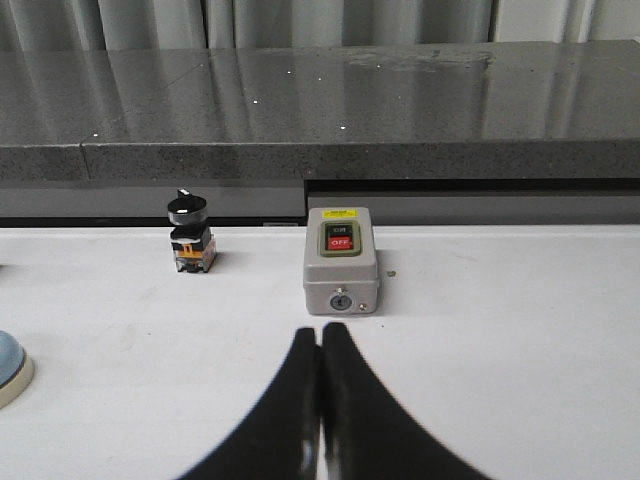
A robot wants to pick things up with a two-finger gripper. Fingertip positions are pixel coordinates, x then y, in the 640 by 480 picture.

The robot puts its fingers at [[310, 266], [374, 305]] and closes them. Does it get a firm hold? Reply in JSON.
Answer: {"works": false, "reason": "finger_hits_object"}

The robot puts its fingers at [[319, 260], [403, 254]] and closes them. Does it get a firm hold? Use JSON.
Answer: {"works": false, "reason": "finger_hits_object"}

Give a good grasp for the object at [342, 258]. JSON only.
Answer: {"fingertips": [[294, 264], [385, 262]]}

